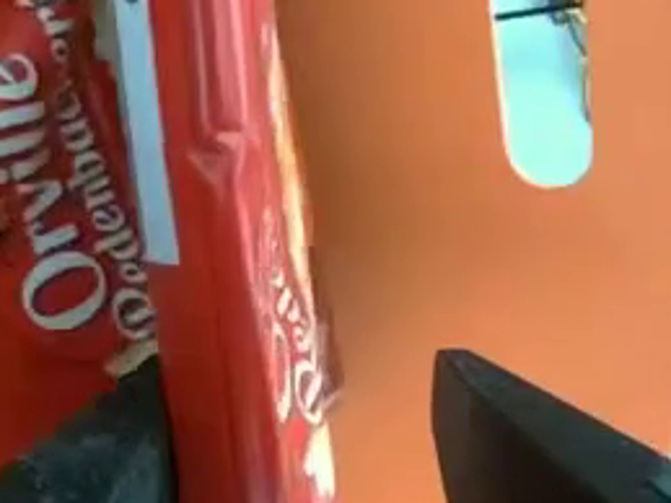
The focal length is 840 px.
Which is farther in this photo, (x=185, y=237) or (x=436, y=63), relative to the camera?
(x=436, y=63)

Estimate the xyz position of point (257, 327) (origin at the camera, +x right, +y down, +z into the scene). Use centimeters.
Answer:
(-0.8, 0.8, 8.4)

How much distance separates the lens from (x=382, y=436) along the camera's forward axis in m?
0.200

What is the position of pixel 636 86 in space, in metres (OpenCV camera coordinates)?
(0.062, -0.034, 0.185)

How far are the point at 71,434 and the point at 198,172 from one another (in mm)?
28

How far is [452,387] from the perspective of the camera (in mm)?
101

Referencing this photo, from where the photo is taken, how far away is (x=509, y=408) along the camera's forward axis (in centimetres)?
8.9

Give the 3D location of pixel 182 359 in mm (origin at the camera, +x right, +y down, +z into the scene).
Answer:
(-16, 11, 84)

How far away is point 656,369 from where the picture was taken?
192 millimetres

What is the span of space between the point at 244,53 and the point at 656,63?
0.128 meters

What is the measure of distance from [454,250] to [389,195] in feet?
0.067

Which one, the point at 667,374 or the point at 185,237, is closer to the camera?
the point at 185,237

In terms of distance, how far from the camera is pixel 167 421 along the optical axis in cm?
8.7

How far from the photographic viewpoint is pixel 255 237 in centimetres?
8.2

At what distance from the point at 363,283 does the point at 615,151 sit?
0.067 metres

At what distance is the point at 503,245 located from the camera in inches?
8.07

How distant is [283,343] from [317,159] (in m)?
0.128

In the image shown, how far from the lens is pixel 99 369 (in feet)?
0.441

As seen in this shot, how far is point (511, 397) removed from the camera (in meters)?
0.093
